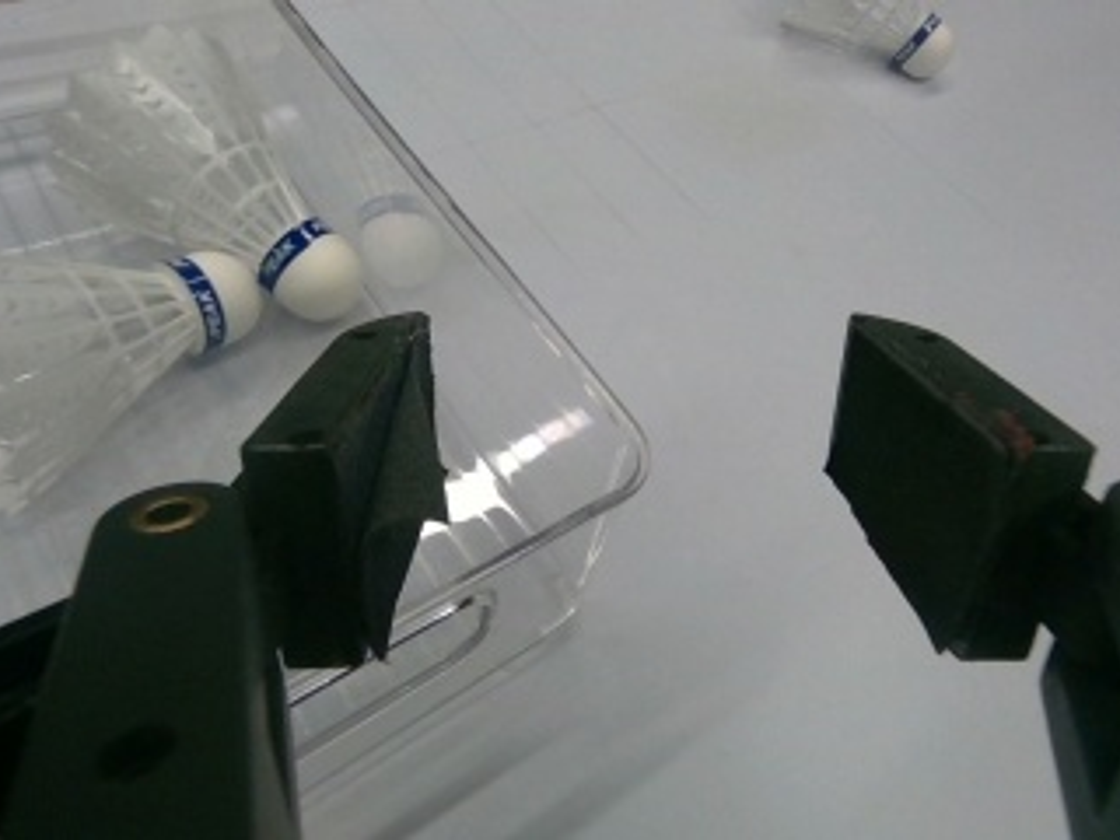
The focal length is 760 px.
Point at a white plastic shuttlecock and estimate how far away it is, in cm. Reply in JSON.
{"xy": [33, 341], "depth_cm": 16.3}
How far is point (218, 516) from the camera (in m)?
0.074
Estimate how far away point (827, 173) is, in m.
0.322
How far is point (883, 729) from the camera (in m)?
0.195
